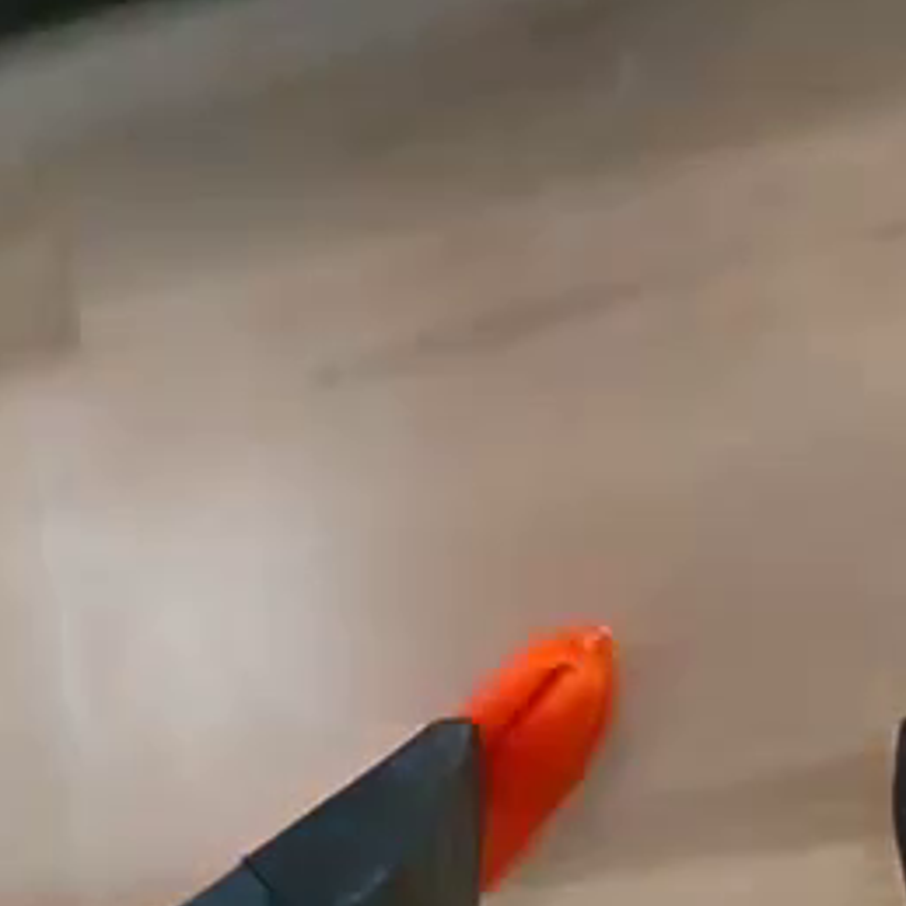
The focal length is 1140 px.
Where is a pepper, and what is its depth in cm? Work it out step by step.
Pixel: (536, 729)
Edge pixels: (469, 699), (579, 785)
Apparent size = √((579 - 469)² + (785 - 699)²) = 140 px
Actual size ≈ 1.5 cm
Depth = focal length × actual size / apparent size = 1140 × 1.5 / 140 = 12.2 cm
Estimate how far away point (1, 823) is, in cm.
13.5
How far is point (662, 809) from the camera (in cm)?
12.2
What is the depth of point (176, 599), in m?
0.124
